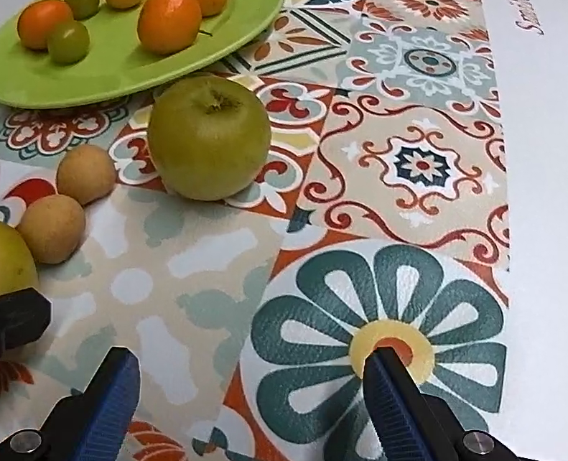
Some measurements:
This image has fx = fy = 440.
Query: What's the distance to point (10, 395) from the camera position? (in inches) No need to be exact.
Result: Approximately 5 in.
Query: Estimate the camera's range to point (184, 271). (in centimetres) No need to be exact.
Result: Approximately 17 cm.
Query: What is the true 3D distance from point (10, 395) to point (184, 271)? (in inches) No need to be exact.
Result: Approximately 3 in.
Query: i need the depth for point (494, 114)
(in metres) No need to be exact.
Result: Approximately 0.22 m.
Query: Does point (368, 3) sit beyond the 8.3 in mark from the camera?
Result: Yes.
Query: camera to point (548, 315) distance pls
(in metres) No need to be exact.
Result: Approximately 0.15 m.
